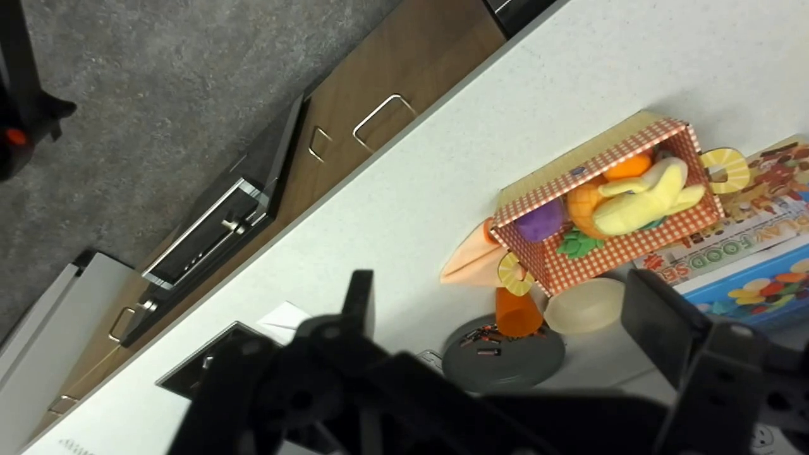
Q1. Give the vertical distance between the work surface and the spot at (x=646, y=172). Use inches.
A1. Approximately 4.5 in.

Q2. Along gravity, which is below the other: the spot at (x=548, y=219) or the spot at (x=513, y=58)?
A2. The spot at (x=513, y=58).

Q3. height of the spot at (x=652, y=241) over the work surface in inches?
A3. Approximately 4.7 in.

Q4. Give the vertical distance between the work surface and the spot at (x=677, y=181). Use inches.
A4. Approximately 5.5 in.

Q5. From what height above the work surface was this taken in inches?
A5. Approximately 23.6 in.

